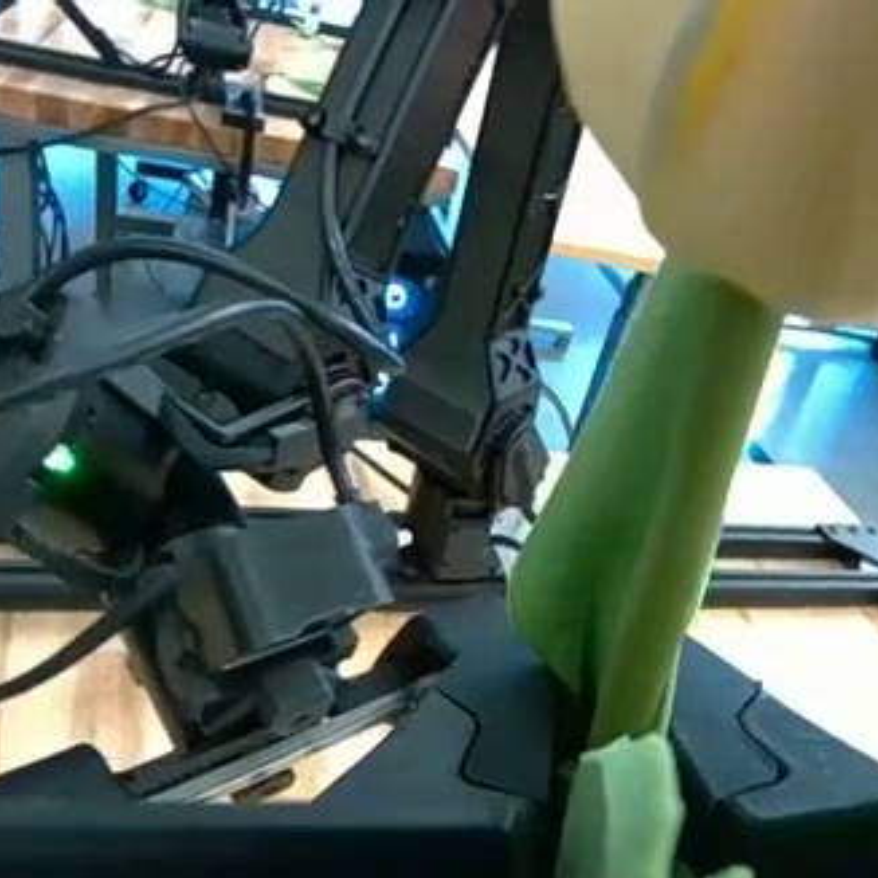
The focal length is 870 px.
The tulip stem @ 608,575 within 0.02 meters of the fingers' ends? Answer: nope
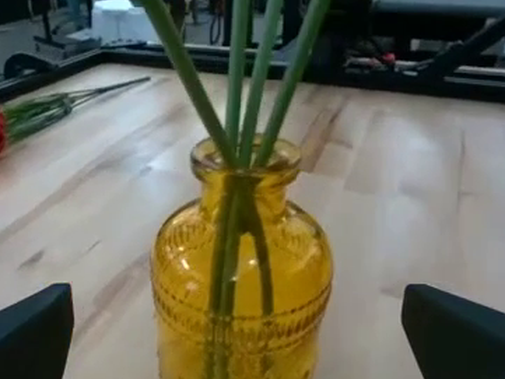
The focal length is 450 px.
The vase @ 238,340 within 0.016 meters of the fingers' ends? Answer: nope
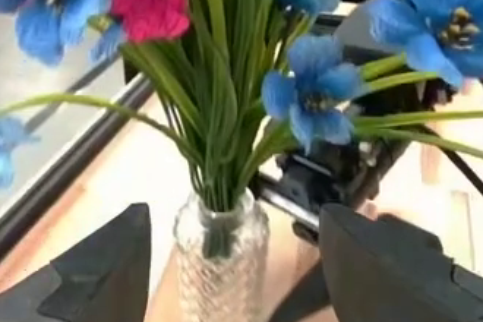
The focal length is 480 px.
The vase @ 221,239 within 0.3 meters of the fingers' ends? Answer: yep
